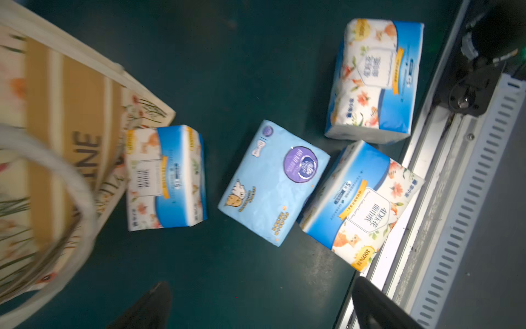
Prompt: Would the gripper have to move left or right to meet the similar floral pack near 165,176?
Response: left

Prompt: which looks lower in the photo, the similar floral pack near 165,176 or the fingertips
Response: the fingertips

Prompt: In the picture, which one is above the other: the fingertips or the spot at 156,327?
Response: the fingertips

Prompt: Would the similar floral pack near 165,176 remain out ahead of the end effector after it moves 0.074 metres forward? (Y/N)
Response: Y

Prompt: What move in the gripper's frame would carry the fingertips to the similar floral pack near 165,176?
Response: left by 0.124 metres; down by 0.024 metres; forward by 0.150 metres

